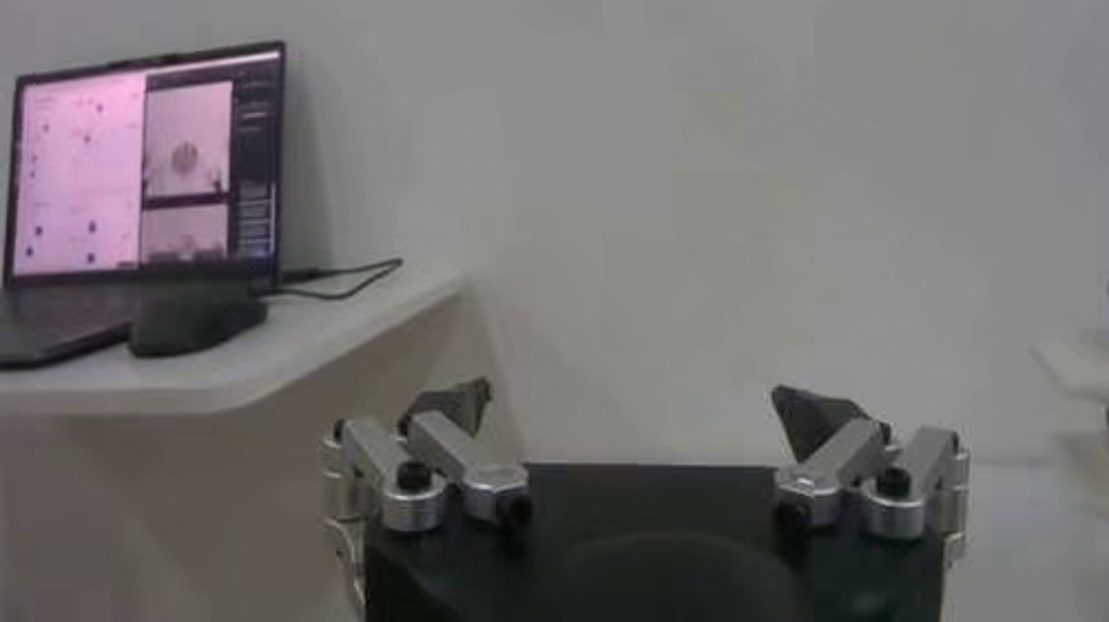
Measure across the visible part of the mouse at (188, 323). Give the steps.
Physical size ~ 9.5 cm
Edges: (131, 333), (266, 310)
Size in the image = sqrt((266 - 131)**2 + (333 - 310)**2) = 137 px
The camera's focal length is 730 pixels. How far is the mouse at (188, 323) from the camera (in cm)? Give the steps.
Depth = focal length * physical size / size in the image = 730 * 9.5 / 137 = 50.6 cm
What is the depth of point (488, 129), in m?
0.735
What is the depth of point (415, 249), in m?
0.765
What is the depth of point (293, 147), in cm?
79.3
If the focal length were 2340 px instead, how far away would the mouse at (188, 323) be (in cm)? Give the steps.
Depth = focal length * physical size / size in the image = 2340 * 9.5 / 137 = 162.3 cm
